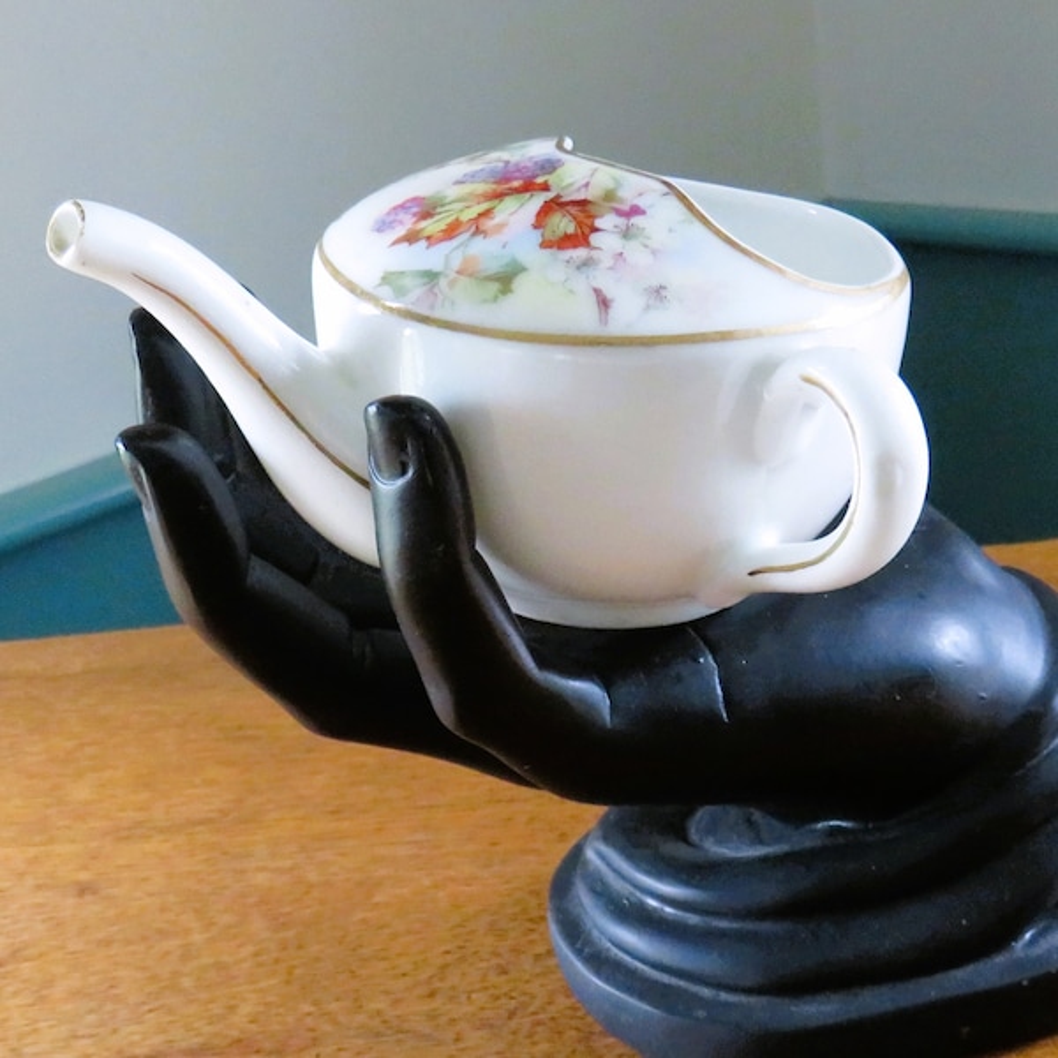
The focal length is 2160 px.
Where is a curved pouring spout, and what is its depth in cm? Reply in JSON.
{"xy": [230, 357], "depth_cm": 36.5}
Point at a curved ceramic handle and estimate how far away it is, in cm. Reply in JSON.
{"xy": [873, 475], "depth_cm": 34.2}
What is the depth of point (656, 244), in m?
0.358
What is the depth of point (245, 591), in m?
0.374
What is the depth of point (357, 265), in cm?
36.8
